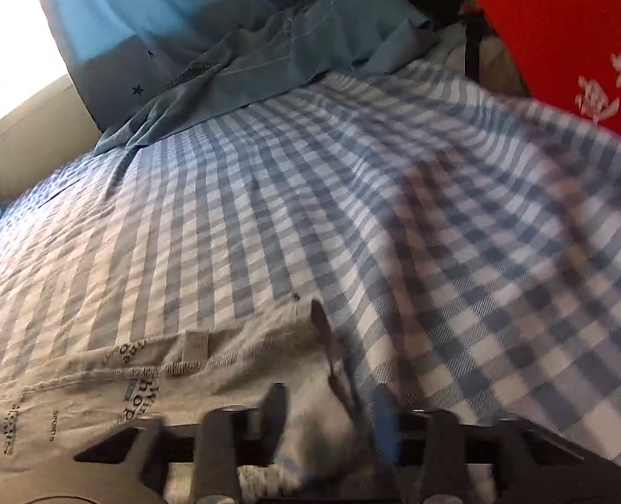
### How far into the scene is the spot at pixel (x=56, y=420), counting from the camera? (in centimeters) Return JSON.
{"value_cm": 20.0}

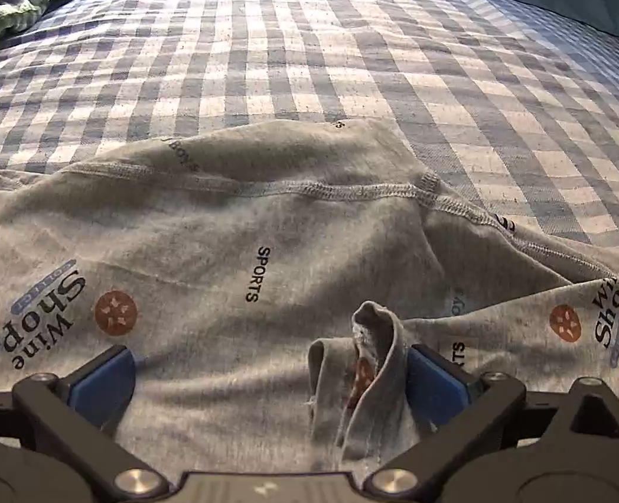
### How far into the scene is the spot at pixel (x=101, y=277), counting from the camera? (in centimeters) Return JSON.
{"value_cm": 15.6}

